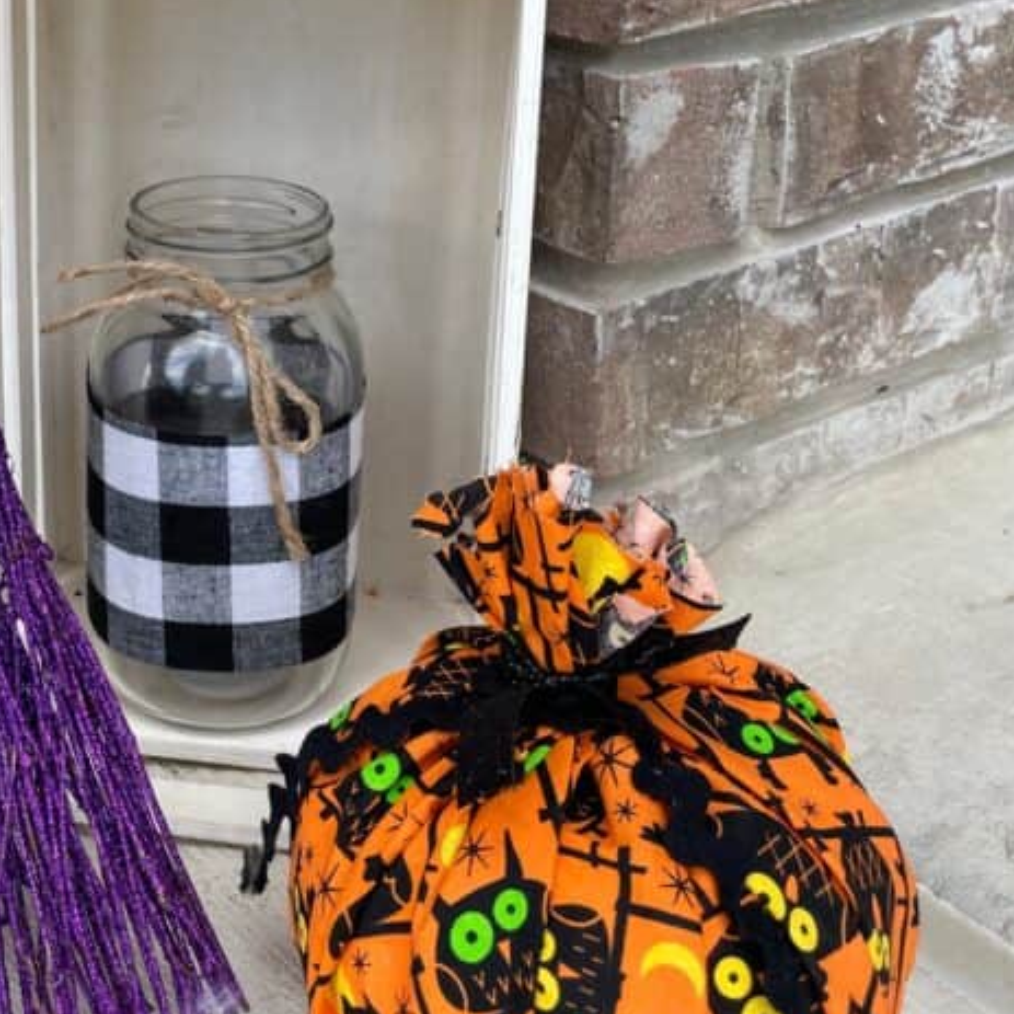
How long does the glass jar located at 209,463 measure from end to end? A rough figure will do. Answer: 18 centimeters
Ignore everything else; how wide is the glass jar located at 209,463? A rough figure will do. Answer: 9 centimeters
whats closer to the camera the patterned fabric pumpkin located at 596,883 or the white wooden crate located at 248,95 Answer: the patterned fabric pumpkin
